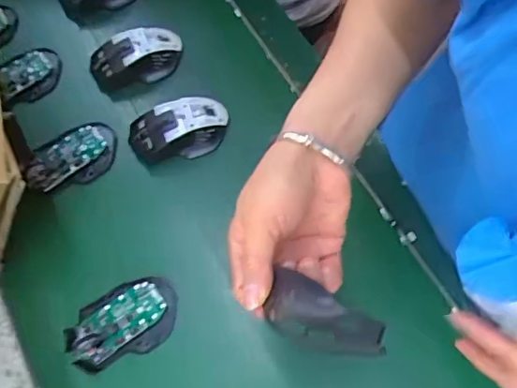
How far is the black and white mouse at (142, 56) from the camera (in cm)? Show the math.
Edge pixels: (89, 68), (183, 46)
Physical size ≈ 12.3 cm
Size in pixels = √((183 − 89)² + (68 − 46)²) = 97 px
Focal length ≈ 520 px
Depth = focal length × physical size / size in pixels = 520 × 12.3 / 97 = 65.9 cm
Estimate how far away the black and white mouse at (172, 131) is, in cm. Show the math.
Edge pixels: (128, 137), (229, 121)
Physical size ≈ 12.1 cm
Size in pixels = √((229 − 128)² + (137 − 121)²) = 102 px
Depth = focal length × physical size / size in pixels = 520 × 12.1 / 102 = 61.7 cm
